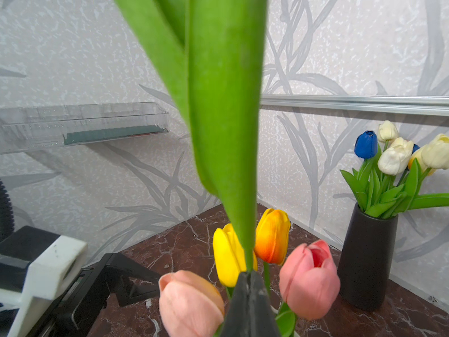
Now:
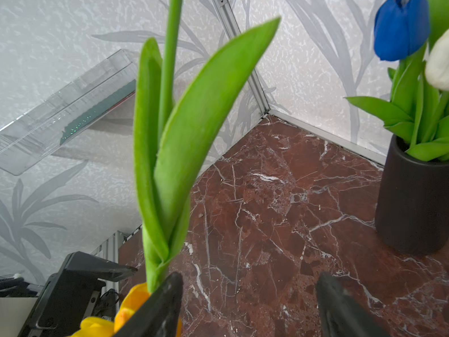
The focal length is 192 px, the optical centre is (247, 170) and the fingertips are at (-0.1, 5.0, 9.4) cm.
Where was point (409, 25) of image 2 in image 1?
[372, 145]
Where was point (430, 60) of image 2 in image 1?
[381, 159]
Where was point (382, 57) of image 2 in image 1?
[359, 155]
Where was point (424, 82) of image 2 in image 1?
[373, 174]
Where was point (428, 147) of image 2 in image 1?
[377, 206]
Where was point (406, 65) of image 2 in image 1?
[366, 163]
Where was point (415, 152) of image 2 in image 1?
[370, 211]
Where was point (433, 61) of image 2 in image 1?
[382, 159]
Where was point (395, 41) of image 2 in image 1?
[366, 149]
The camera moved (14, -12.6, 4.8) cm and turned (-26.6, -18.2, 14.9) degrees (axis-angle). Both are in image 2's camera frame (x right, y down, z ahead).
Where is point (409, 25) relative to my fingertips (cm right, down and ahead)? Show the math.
Same point in image 1: (372, 145)
Lens distortion: small
With the camera's turn undone = (372, 145) rotated by (26.6, 18.2, -14.9) degrees = (518, -68)
Parallax in x = 518 - 409 = 109 px
Pixels from centre = 518 - 247 = 271 px
Depth = (focal length × move right - pixels from centre × move ahead) / parallax = (192 × 14 - 271 × 4.8) / 109 = (2688 - 1300.8) / 109 = 1387.2 / 109 = 12.7 cm
Right of the camera ≈ 10.8 cm
Down from the camera ≈ -9.0 cm
Offset = (right, down, depth) - fingertips = (10.8, -9.0, 12.7) - (-0.1, 5.0, 9.4) = (10.9, -14.0, 3.3) cm
Between the fingers? no
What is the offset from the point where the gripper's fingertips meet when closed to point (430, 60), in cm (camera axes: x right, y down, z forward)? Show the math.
Same point in image 1: (381, 159)
Lens distortion: small
With the camera's turn undone = (381, 159) rotated by (26.6, 18.2, -14.9) degrees = (535, -45)
Parallax in x = 535 - 430 = 105 px
Pixels from centre = 535 - 247 = 288 px
Depth = (focal length × move right - pixels from centre × move ahead) / parallax = (192 × 14 - 288 × 4.8) / 105 = (2688 - 1382.4) / 105 = 1305.6 / 105 = 12.4 cm
Right of the camera ≈ 11.9 cm
Down from the camera ≈ -6.6 cm
Offset = (right, down, depth) - fingertips = (11.9, -6.6, 12.4) - (-0.1, 5.0, 9.4) = (12.0, -11.6, 3.0) cm
Between the fingers? no
